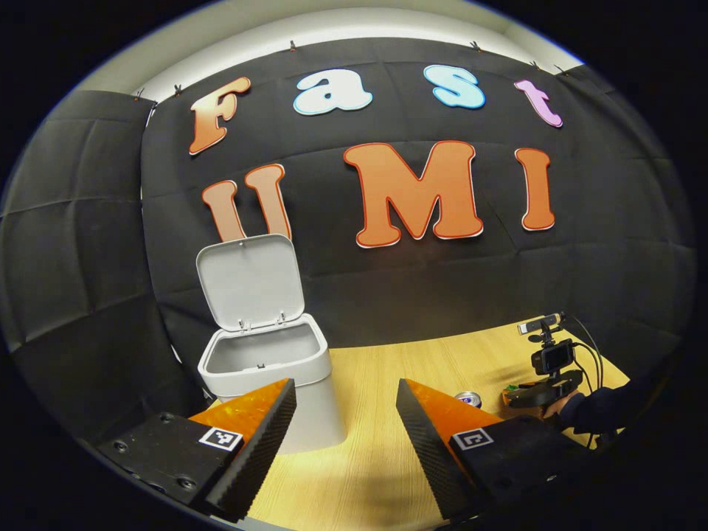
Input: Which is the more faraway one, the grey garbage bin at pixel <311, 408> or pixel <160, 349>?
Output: pixel <160, 349>
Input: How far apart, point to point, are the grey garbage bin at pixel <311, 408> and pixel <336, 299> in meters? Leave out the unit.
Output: 0.442
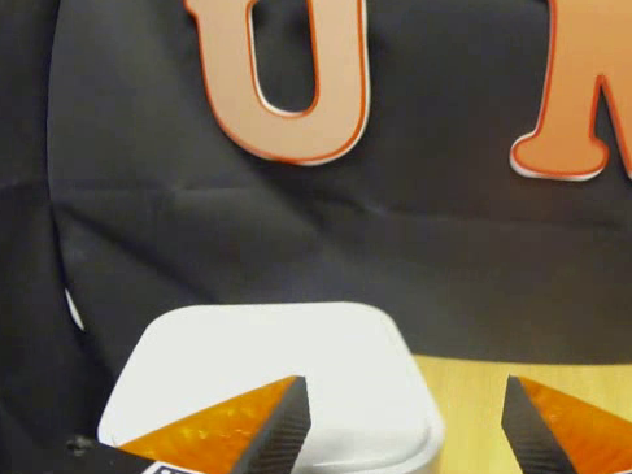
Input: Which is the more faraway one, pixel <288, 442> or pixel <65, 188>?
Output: pixel <65, 188>
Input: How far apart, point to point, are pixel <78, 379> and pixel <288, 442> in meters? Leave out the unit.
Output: 0.760
